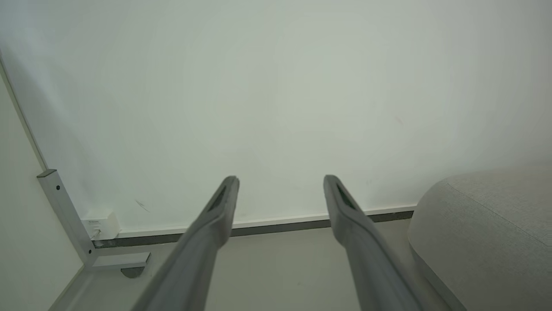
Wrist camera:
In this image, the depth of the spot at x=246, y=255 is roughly 73.5 centimetres.
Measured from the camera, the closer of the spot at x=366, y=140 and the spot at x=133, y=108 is the spot at x=133, y=108.
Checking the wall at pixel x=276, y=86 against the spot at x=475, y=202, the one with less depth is the spot at x=475, y=202.
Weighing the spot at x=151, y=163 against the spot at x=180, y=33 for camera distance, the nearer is the spot at x=180, y=33.
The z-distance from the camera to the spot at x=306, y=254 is 73.7 centimetres.
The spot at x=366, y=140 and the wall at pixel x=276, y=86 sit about 35.9 centimetres from each other.
